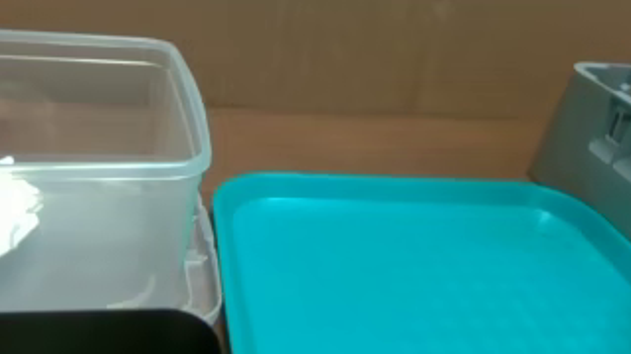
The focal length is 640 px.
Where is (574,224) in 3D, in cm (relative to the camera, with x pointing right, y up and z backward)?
(20.1, -3.8, -51.5)

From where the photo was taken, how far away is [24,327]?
0.27 metres

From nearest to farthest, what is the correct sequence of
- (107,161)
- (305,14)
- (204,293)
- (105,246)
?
(105,246) → (204,293) → (107,161) → (305,14)

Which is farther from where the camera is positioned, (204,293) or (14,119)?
(14,119)

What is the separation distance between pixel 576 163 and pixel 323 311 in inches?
11.14

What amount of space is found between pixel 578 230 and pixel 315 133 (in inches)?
9.41

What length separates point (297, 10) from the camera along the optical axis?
1.967 feet

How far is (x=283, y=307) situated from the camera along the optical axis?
0.37 meters

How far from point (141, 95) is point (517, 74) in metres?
0.42

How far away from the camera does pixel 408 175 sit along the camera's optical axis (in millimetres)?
563

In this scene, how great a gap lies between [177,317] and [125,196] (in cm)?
6.1

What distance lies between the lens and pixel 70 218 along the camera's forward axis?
0.939 ft

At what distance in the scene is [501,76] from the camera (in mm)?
687

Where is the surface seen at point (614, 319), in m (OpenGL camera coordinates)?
(0.189, -0.091, -0.419)

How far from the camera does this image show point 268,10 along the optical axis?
59.3 centimetres

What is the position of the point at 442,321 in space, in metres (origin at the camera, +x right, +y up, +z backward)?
(0.075, -0.087, -0.388)

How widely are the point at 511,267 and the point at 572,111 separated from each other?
0.585ft

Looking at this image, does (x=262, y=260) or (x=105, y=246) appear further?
(x=262, y=260)

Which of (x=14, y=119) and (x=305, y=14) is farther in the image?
(x=305, y=14)

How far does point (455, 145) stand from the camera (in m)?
0.64

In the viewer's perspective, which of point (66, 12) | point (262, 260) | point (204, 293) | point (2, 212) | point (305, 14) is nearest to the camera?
point (2, 212)

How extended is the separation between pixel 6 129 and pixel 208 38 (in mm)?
219

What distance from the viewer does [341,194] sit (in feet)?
1.62
